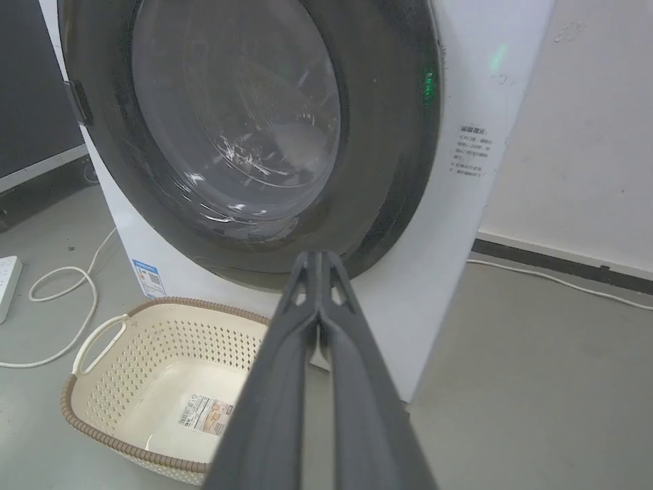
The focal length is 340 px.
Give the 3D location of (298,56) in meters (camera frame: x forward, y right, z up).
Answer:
(0.357, -0.030, 0.205)

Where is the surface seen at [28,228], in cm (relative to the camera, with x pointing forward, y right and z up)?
(100.3, -96.4, 5.4)

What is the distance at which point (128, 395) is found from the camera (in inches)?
21.86

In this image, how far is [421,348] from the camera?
0.49 metres

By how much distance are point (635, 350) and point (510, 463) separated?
42.1 centimetres

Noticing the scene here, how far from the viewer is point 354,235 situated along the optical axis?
0.36 metres

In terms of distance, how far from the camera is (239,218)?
478mm

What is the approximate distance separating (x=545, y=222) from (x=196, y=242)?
2.692 ft

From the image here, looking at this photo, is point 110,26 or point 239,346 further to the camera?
point 239,346

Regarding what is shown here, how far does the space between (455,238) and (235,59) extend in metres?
0.33

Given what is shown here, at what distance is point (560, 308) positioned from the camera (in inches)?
31.70

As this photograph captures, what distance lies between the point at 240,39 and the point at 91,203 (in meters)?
1.07

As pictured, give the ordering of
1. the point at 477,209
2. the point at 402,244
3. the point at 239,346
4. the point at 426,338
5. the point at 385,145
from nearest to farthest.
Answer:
the point at 385,145
the point at 477,209
the point at 402,244
the point at 426,338
the point at 239,346

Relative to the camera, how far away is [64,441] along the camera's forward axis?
0.52 m

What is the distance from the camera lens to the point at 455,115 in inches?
11.96

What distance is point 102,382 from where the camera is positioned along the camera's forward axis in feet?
1.64

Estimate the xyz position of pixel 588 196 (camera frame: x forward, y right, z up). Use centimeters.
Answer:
(77.7, 60.2, 11.2)

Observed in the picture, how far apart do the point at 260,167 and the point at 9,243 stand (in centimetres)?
99.4

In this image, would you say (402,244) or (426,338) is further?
(426,338)

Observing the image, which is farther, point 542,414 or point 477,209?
point 542,414

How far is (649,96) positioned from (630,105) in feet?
0.10

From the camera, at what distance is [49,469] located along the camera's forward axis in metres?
0.48

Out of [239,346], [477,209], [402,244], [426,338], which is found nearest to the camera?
[477,209]
